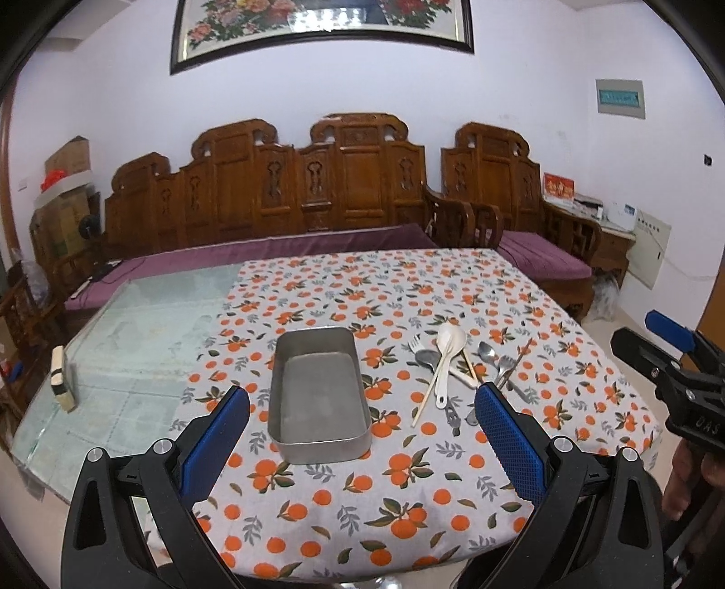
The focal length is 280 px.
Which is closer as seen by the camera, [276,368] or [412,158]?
[276,368]

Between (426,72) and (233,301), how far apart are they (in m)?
1.548

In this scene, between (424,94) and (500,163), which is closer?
(424,94)

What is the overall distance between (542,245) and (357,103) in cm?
125.4

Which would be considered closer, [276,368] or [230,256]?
[276,368]

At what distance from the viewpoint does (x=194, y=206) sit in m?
1.311

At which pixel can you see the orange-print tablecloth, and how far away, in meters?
[362, 498], 0.263 meters

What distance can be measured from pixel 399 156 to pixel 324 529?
1.546 metres

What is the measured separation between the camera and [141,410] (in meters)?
0.345

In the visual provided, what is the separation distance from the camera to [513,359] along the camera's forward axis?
446mm

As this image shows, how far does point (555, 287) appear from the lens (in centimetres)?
103.8

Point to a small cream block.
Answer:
(63, 378)

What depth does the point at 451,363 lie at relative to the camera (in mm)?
448

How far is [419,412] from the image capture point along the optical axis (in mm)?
362

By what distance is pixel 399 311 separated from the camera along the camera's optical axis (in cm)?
57.9

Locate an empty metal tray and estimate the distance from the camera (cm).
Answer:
(316, 394), 39.6 cm

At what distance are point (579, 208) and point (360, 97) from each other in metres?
1.539

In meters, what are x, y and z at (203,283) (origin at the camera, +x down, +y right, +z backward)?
(-0.072, -0.465, -0.721)

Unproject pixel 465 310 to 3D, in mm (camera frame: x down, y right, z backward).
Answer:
(4, 226, -582)

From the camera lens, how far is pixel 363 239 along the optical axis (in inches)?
49.98
